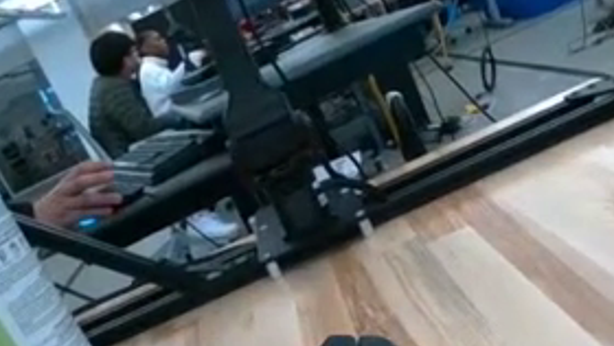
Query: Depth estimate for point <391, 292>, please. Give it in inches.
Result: Around 23.4 in.
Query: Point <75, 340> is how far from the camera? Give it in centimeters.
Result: Around 68.8 cm.
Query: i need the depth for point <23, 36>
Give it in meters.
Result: Around 4.867 m.
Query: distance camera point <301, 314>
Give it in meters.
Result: Around 0.631 m.
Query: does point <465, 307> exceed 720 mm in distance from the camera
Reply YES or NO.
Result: NO.
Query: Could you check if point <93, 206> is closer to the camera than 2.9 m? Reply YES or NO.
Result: YES.
